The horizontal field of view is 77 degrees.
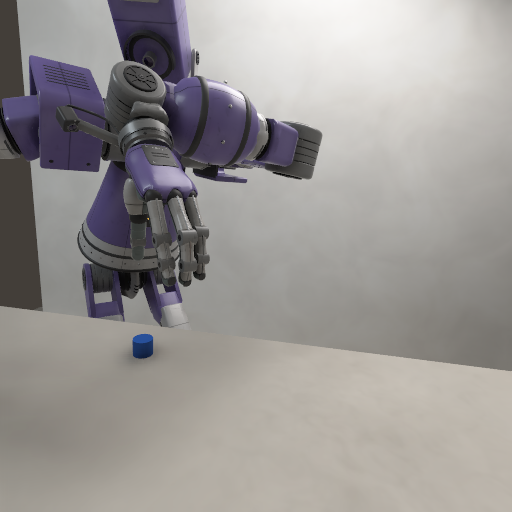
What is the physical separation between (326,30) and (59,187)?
5.379 ft

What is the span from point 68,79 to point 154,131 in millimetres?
334

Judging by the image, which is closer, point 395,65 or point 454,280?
point 395,65

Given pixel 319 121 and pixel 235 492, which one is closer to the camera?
pixel 235 492

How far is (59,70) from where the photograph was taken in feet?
1.905

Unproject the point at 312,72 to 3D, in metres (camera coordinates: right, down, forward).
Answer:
(0.273, -0.885, 1.544)

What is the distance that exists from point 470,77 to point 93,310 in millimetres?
1820

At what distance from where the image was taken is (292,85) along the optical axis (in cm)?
156.8

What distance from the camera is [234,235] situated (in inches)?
69.57

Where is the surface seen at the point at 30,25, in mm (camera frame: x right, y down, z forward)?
(-1176, -1202, 1668)

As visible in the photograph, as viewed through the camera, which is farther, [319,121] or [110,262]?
[319,121]

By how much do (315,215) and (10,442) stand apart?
5.091ft

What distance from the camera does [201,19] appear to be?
155.7 centimetres

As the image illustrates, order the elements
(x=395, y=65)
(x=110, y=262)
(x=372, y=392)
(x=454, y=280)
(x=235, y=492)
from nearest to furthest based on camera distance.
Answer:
(x=235, y=492) < (x=372, y=392) < (x=110, y=262) < (x=395, y=65) < (x=454, y=280)

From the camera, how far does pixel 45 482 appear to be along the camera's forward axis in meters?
0.243

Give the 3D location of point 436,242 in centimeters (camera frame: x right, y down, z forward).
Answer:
(92.3, -6.9, 163.7)

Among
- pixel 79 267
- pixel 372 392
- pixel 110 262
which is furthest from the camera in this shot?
pixel 79 267

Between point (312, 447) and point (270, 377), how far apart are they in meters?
0.110

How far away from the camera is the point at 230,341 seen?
0.475m

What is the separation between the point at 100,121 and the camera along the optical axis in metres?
0.574

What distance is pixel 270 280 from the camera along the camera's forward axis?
179.6 centimetres

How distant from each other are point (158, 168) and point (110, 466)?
281 mm

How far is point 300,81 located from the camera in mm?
1559
